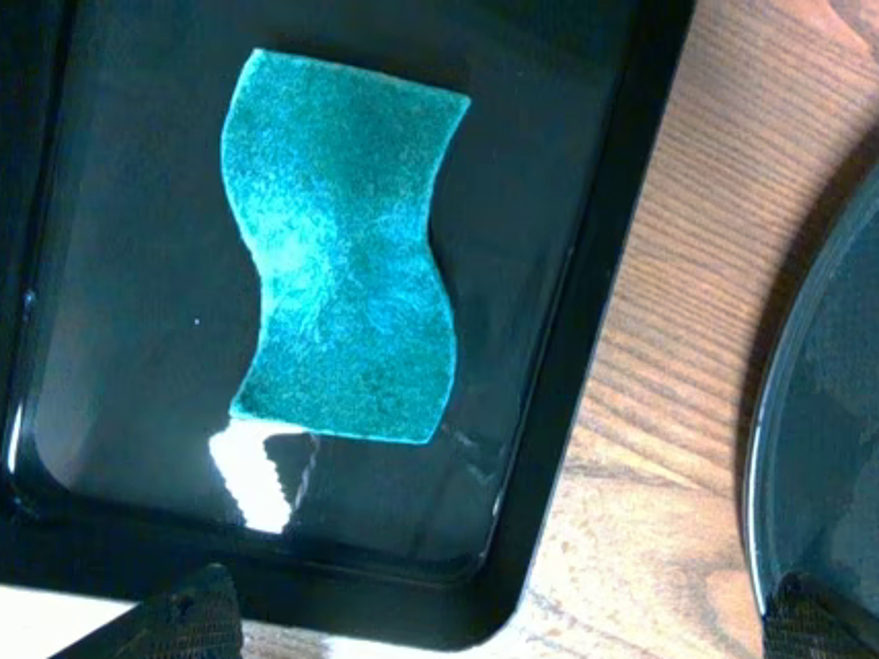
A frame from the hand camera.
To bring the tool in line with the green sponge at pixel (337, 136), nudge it left.
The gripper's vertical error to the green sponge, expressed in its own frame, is 0.047 m up.
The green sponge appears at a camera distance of 0.201 m.
